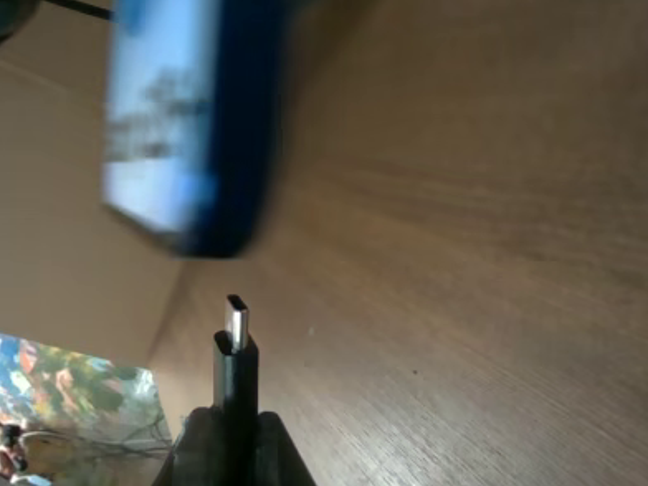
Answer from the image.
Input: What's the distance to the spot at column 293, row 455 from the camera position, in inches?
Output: Relative to the camera, the spot at column 293, row 455 sits at a depth of 2.9 in.
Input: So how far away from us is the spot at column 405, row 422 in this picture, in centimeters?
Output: In camera coordinates, the spot at column 405, row 422 has a depth of 36.0 cm.
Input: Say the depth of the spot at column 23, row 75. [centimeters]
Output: From the viewpoint of this photo, the spot at column 23, row 75 is 73.6 cm away.
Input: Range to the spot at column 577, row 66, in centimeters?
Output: The spot at column 577, row 66 has a depth from the camera of 33.7 cm.
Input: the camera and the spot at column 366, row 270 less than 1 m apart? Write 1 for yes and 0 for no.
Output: 1
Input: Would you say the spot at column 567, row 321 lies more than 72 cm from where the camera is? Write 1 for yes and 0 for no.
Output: 0
